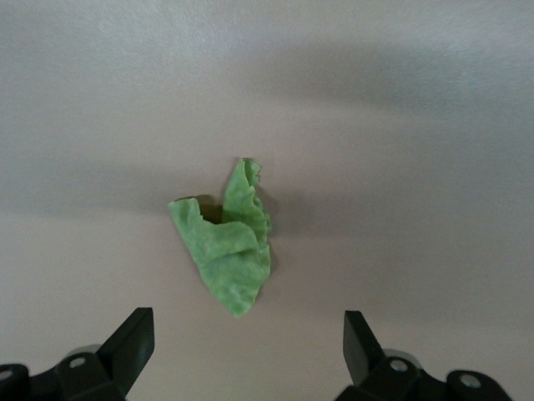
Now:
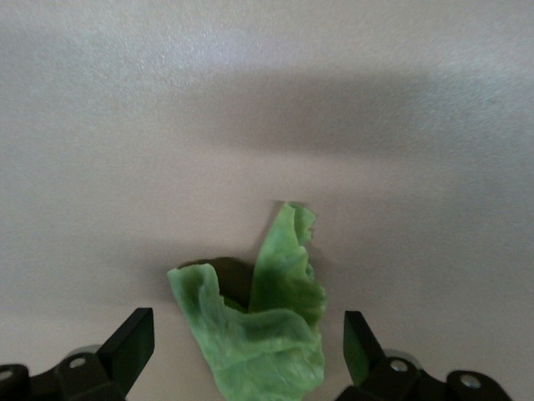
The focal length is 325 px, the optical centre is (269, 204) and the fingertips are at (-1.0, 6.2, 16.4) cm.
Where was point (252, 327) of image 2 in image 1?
[221, 234]
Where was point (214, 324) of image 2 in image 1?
[197, 235]
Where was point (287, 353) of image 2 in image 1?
[245, 255]
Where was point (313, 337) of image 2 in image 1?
[260, 244]
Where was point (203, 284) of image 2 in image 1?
[190, 210]
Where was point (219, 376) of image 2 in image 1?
[202, 270]
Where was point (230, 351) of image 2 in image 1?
[208, 252]
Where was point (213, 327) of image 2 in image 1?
[197, 237]
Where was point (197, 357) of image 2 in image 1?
[189, 260]
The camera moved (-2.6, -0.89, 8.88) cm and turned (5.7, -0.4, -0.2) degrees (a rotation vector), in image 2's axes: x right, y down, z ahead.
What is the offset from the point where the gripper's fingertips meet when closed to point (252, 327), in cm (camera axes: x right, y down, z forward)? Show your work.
Match in image 1: (221, 234)
Lens distortion: small
Corrected for the turn = (221, 234) rotated by (-5.7, 0.4, 0.2) degrees = (222, 267)
Parallax in y = 267 − 327 = -60 px
Pixels from centre = 267 − 204 = 63 px
Depth = (focal length × move down − pixels from centre × move ahead) / parallax = (325 × (-0.89) − 63 × 8.88) / (-60) = (-289.25 − 559.44) / (-60) = -848.69 / (-60) = 14.1 cm
Right of the camera = (x − centre x) × depth / focal length = (252 − 269) × 14.1 / 325 = -0.7 cm
Down from the camera = (y − centre y) × depth / focal length = (327 − 204) × 14.1 / 325 = 5.3 cm
From the fingertips = (right, down, depth) − fingertips = (-0.7, 5.3, 14.1) − (-1.0, 6.2, 16.4) = (0.3, -0.9, -2.3) cm
Between the fingers? maybe
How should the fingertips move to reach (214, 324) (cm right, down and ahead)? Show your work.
Match in image 1: (197, 235)
Lens distortion: small
Corrected for the turn = (197, 235) rotated by (-5.7, 0.4, 0.2) degrees = (198, 268)
Parallax in y = 268 − 324 = -56 px
Pixels from centre = 268 − 204 = 64 px
Depth = (focal length × move down − pixels from centre × move ahead) / parallax = (325 × (-0.89) − 64 × 8.88) / (-56) = (-289.25 − 568.32) / (-56) = -857.57 / (-56) = 15.3 cm
Right of the camera = (x − centre x) × depth / focal length = (214 − 269) × 15.3 / 325 = -2.6 cm
Down from the camera = (y − centre y) × depth / focal length = (324 − 204) × 15.3 / 325 = 5.6 cm
From the fingertips = (right, down, depth) − fingertips = (-2.6, 5.6, 15.3) − (-1.0, 6.2, 16.4) = (-1.6, -0.6, -1.1) cm
Between the fingers? yes
